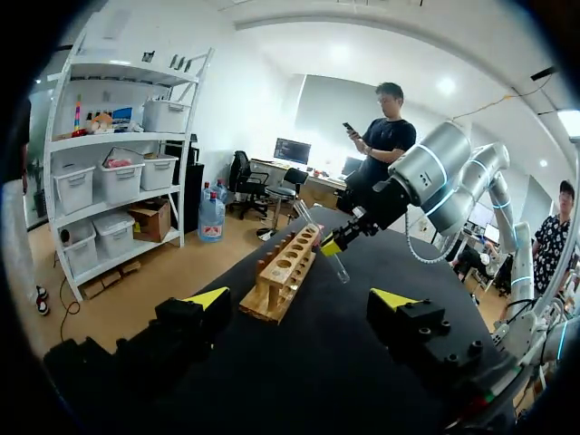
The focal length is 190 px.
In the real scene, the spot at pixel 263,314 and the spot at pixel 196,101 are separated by 1547 millimeters, point to point.
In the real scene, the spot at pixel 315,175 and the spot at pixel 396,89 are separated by 1567 millimeters, point to point.
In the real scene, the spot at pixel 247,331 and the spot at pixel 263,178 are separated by 2937 millimeters, point to point.
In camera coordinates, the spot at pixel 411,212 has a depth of 2734 millimeters.
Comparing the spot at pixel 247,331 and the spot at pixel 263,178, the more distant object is the spot at pixel 263,178.
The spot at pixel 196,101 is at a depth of 1100 millimeters.
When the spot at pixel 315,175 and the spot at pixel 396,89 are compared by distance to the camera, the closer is the spot at pixel 396,89.
